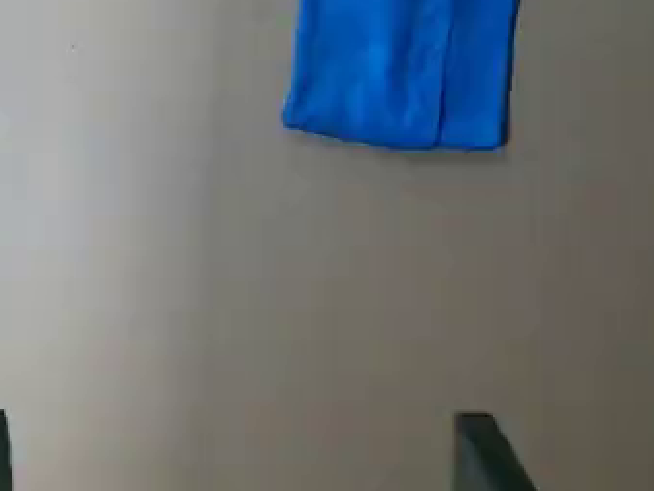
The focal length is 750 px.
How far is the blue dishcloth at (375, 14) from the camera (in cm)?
58.5
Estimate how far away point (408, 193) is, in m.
0.605
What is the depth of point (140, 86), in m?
0.600
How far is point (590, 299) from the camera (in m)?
0.612
